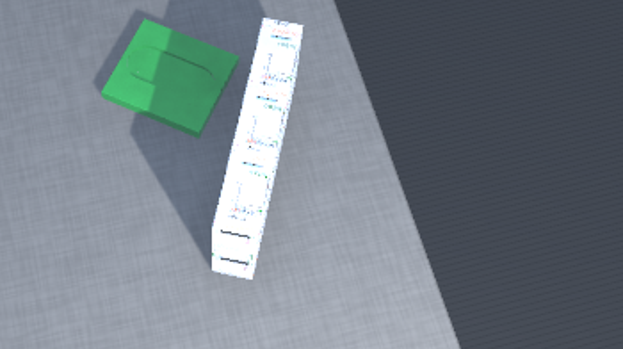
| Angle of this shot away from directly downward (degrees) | 25° |
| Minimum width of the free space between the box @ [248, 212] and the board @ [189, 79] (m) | 0.02 metres |
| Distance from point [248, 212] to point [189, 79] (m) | 0.19 metres |
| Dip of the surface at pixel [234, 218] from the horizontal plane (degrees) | 0° |
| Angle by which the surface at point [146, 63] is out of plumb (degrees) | 90° |
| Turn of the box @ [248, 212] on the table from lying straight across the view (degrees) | 80° |
